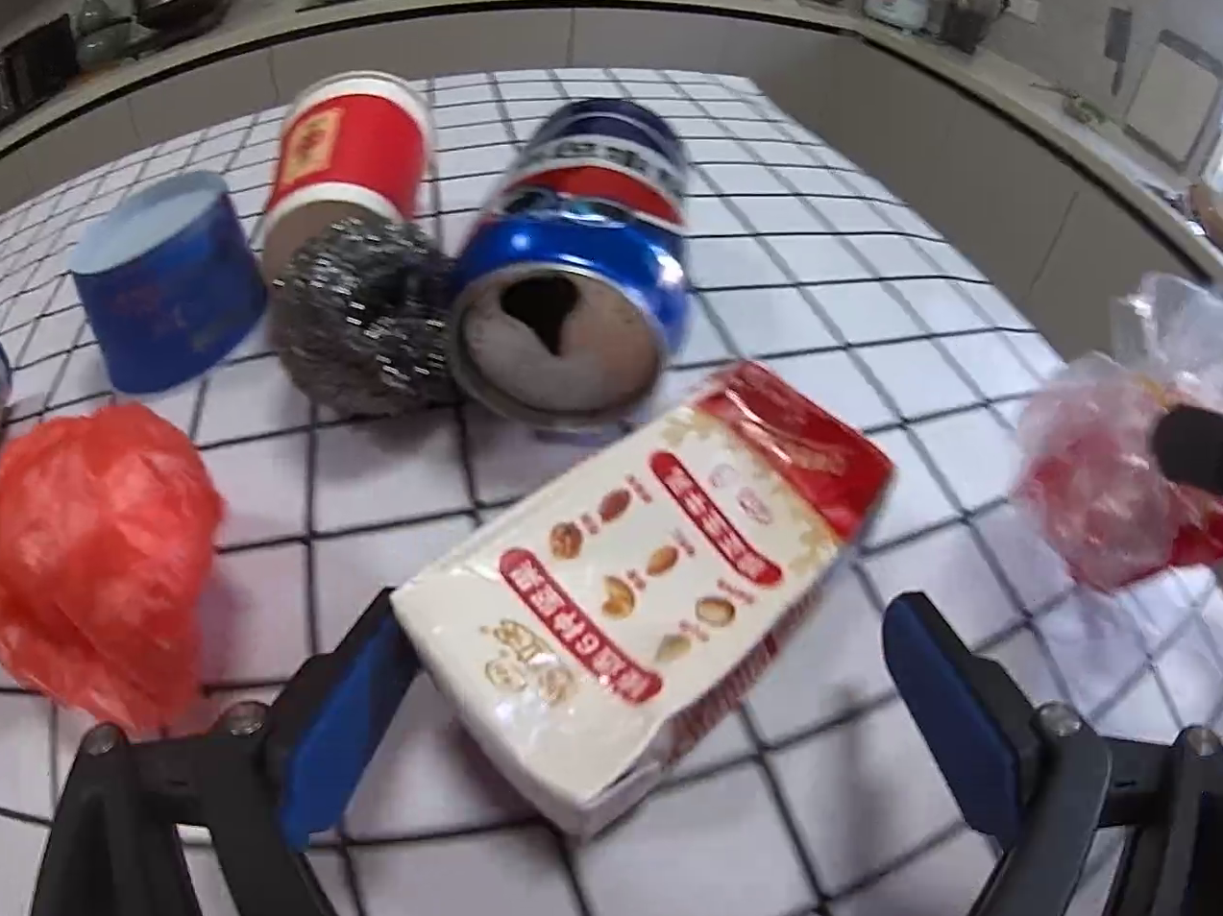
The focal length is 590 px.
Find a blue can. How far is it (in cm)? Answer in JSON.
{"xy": [570, 307], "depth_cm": 12.1}
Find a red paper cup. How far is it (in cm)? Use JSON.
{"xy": [356, 138], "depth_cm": 16.8}
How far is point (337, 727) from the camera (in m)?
0.071
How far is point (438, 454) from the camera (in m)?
0.155
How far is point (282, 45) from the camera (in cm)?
96.9
